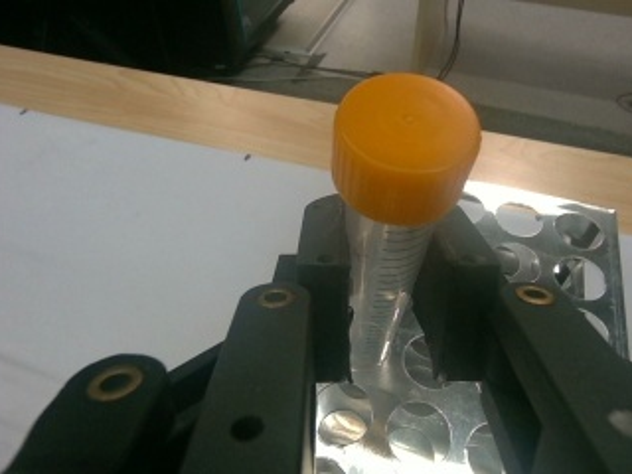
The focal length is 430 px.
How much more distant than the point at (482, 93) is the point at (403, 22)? 34.4 centimetres.
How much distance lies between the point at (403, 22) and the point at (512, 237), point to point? 192.8 centimetres.
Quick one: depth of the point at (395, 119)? 6.2 centimetres.
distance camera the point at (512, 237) 16.5 centimetres.
